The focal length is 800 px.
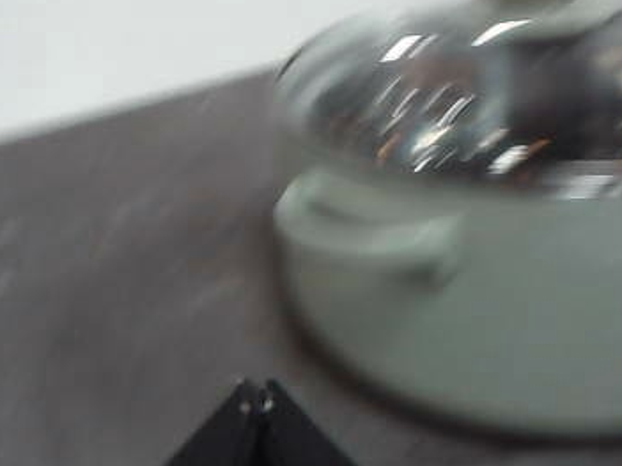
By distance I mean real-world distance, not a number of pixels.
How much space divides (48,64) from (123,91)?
0.250 feet

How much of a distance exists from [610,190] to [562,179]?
1.7cm

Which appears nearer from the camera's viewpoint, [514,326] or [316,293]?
[514,326]

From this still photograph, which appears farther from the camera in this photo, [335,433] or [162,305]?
[162,305]

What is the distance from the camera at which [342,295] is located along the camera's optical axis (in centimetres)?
34.9

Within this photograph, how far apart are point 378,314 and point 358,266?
0.087ft

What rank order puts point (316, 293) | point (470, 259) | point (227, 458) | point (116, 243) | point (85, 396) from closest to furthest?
point (227, 458) < point (470, 259) < point (316, 293) < point (85, 396) < point (116, 243)

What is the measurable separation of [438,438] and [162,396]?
14.1 cm

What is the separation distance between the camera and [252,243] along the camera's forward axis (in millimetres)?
535

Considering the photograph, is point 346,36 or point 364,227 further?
point 346,36

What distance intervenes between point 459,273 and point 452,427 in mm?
96

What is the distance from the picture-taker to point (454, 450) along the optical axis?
36.1 centimetres

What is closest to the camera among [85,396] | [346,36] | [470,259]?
[470,259]

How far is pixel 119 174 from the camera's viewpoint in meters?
0.648

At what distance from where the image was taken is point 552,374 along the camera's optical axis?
0.329m

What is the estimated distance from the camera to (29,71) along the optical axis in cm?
71.4

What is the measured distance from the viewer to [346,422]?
0.382 meters

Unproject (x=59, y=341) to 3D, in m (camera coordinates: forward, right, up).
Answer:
(0.459, -0.146, -0.063)

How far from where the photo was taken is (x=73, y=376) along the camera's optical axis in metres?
0.430

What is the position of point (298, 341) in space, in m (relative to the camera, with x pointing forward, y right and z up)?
(0.440, -0.007, -0.059)

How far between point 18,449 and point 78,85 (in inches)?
17.37

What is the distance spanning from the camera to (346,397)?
1.303 feet

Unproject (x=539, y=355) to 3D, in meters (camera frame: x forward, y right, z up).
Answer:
(0.325, 0.090, -0.048)
